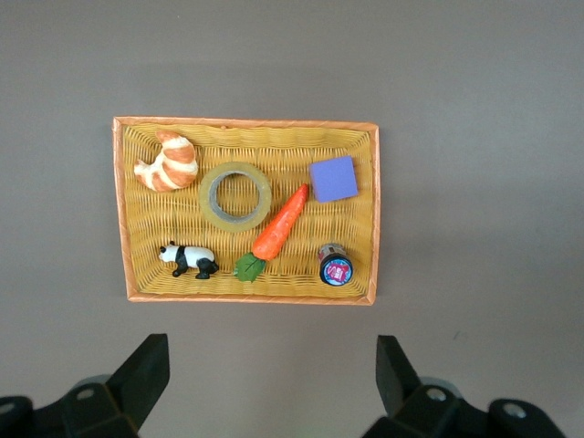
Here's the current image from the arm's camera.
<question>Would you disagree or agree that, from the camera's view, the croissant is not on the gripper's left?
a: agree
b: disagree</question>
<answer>b</answer>
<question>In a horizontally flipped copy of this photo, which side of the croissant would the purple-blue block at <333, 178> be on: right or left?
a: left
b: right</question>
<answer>a</answer>
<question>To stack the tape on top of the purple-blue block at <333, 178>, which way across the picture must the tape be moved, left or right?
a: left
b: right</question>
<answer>b</answer>
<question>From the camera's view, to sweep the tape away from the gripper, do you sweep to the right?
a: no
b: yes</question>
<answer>a</answer>
